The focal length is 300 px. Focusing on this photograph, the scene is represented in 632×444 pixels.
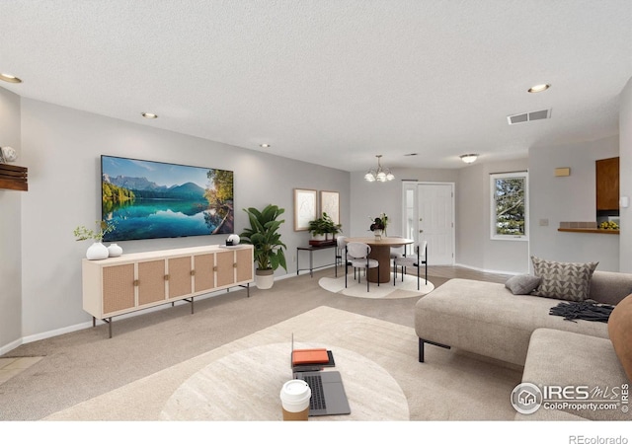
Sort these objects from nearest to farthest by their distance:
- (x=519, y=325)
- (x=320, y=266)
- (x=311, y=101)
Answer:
(x=519, y=325)
(x=311, y=101)
(x=320, y=266)

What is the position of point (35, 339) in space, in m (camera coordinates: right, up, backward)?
(-2.81, -1.18, -2.95)

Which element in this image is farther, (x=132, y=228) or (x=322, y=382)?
(x=132, y=228)

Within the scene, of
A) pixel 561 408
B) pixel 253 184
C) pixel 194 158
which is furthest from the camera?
pixel 253 184

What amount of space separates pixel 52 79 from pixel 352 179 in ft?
19.8

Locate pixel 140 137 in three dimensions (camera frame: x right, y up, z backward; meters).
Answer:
(-2.18, 1.05, -3.68)

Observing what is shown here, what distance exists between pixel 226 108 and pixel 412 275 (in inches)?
182

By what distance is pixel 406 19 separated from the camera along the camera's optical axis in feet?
5.55

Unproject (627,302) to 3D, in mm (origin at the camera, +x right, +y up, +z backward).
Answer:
(1596, -412, -1514)

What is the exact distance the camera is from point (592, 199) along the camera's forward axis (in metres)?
4.37

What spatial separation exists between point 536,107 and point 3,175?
16.5ft

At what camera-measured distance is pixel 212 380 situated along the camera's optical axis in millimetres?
1430

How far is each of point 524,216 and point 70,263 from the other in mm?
7392

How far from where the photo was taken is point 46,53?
207cm

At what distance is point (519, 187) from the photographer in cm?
603

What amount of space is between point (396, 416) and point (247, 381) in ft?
2.27

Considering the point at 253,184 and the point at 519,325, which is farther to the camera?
the point at 253,184

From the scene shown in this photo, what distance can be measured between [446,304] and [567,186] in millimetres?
3802

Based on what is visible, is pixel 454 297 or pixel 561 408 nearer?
pixel 561 408

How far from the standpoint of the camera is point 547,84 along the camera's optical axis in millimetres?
2531

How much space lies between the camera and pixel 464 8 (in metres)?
1.60

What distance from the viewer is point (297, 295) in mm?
4523

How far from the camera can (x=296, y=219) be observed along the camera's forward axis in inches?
235
